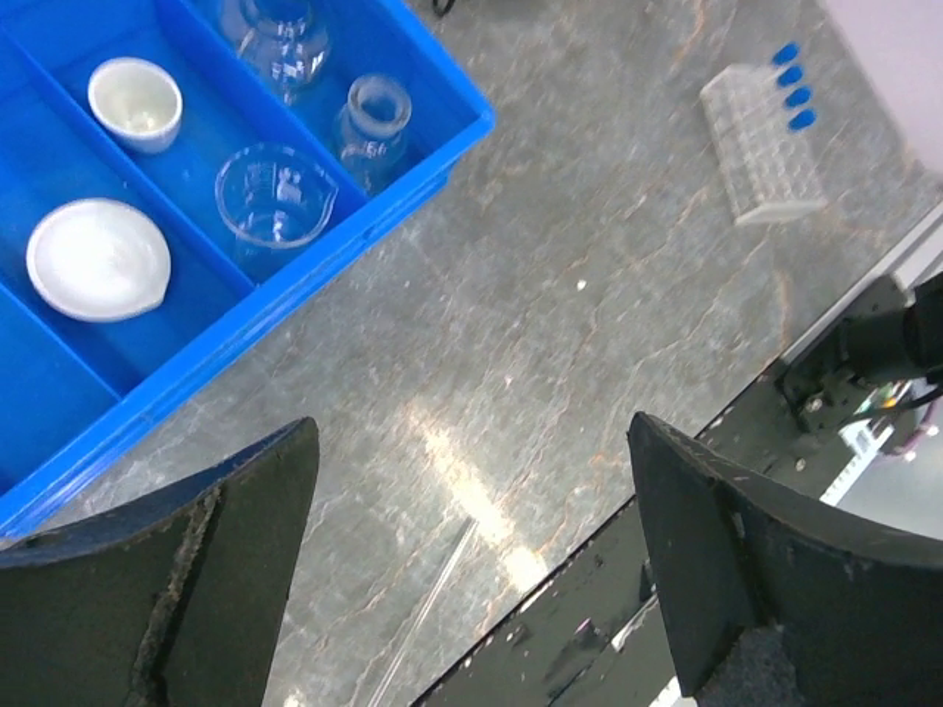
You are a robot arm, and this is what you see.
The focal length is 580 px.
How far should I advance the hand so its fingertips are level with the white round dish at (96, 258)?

about 15.5 centimeters

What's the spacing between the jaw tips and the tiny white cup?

about 30.4 centimeters

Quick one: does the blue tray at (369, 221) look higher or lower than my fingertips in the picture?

higher

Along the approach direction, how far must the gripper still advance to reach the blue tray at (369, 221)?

about 16.5 centimeters

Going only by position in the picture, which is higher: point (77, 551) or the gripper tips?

the gripper tips

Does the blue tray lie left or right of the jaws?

left

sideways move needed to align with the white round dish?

20.3 centimeters left

